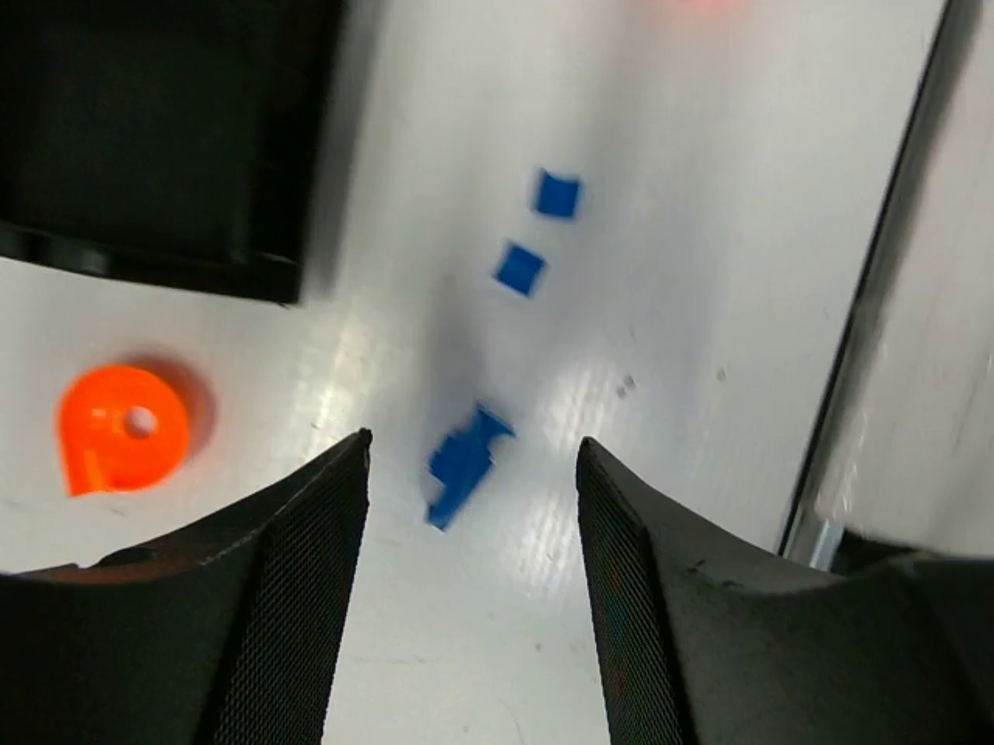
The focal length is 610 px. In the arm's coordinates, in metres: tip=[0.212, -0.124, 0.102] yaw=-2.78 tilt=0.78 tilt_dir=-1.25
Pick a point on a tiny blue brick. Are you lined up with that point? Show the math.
Tiny blue brick: at (519, 270)
Spot straight below the gripper: (473, 395)
Error right in the picture ~ 0.019 m
Error up in the picture ~ 0.050 m
Picture right, in the arm's axes = (cos(yaw), sin(yaw)) = (cos(-2.78), sin(-2.78)) = (-0.935, -0.354)
Picture up, in the arm's axes = (-sin(yaw), cos(yaw)) = (0.354, -0.935)
Move = error right * picture right + error up * picture up = 0.019 * (-0.935, -0.354) + 0.050 * (0.354, -0.935) = (0.000, -0.053) m
New position = tip + move = (0.212, -0.124) + (0.000, -0.053) = (0.212, -0.177) m
Length of the move = sqrt(0.000**2 + (-0.053)**2) = 0.053 m
Lined up (within 0.02 m)? 0.053 >= 0.02, so no
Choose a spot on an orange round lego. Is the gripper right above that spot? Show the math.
Orange round lego: at (121, 419)
Spot straight below the gripper: (473, 395)
Error right in the picture ~ -0.132 m
Error up in the picture ~ -0.008 m
Picture right, in the arm's axes = (cos(yaw), sin(yaw)) = (cos(-2.78), sin(-2.78)) = (-0.935, -0.354)
Picture up, in the arm's axes = (-sin(yaw), cos(yaw)) = (0.354, -0.935)
Move = error right * picture right + error up * picture up = -0.132 * (-0.935, -0.354) + (-0.008) * (0.354, -0.935) = (0.121, 0.054) m
New position = tip + move = (0.212, -0.124) + (0.121, 0.054) = (0.333, -0.070) m
Length of the move = sqrt(0.121**2 + 0.054**2) = 0.133 m
Lined up (within 0.02 m)? 0.133 >= 0.02, so no
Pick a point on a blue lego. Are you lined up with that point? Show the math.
Blue lego: at (460, 464)
Spot straight below the gripper: (473, 395)
Error right in the picture ~ -0.004 m
Error up in the picture ~ -0.024 m
Picture right, in the arm's axes = (cos(yaw), sin(yaw)) = (cos(-2.78), sin(-2.78)) = (-0.935, -0.354)
Picture up, in the arm's axes = (-sin(yaw), cos(yaw)) = (0.354, -0.935)
Move = error right * picture right + error up * picture up = -0.004 * (-0.935, -0.354) + (-0.024) * (0.354, -0.935) = (-0.005, 0.024) m
New position = tip + move = (0.212, -0.124) + (-0.005, 0.024) = (0.207, -0.100) m
Length of the move = sqrt((-0.005)**2 + 0.024**2) = 0.025 m
Lined up (within 0.02 m)? 0.025 >= 0.02, so no
